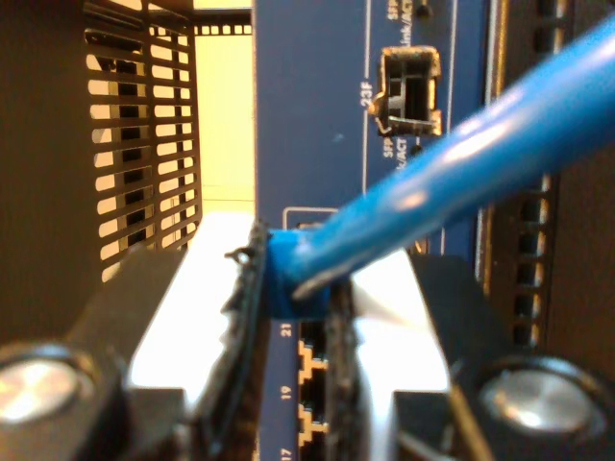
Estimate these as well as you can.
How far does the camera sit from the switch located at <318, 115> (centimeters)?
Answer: 11.2 cm
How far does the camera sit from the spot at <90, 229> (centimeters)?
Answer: 34.2 cm
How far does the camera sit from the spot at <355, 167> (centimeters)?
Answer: 11.4 cm
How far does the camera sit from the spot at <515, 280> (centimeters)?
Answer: 10.5 cm
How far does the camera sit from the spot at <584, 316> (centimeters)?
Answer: 10.4 cm
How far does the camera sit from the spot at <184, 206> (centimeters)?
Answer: 48.8 cm
